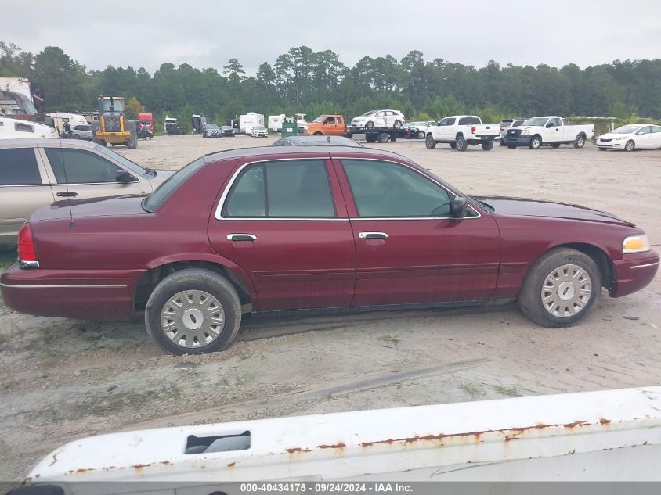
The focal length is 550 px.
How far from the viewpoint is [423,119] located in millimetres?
61351

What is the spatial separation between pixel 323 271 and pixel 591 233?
2.34 m

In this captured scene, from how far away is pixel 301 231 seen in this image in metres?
4.31

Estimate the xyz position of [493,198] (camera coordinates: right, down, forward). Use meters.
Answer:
(1.66, -0.50, 5.61)

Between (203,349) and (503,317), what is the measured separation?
8.93ft

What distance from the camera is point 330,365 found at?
4.18 meters

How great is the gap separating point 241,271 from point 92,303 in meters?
1.15

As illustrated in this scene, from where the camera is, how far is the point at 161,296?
4132mm

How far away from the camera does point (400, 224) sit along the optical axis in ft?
14.6

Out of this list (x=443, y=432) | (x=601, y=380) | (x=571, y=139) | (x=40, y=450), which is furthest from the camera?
(x=571, y=139)

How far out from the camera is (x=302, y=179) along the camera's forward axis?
450 centimetres

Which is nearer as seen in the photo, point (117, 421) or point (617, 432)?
point (617, 432)

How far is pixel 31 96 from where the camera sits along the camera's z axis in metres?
27.3

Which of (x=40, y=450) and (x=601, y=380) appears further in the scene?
(x=601, y=380)

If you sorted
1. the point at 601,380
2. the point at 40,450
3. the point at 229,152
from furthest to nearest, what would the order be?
the point at 229,152 > the point at 601,380 > the point at 40,450

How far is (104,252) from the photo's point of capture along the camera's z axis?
4.11 meters

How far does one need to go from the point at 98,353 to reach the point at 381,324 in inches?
94.2

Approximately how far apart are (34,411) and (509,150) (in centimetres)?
2885

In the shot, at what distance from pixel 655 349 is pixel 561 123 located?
93.8 feet

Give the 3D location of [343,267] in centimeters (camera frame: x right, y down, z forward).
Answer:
(10, 16, 437)

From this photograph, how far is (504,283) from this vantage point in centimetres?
466

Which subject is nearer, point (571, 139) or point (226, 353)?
point (226, 353)

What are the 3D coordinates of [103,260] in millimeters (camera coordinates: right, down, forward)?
(-1697, 100, 4120)
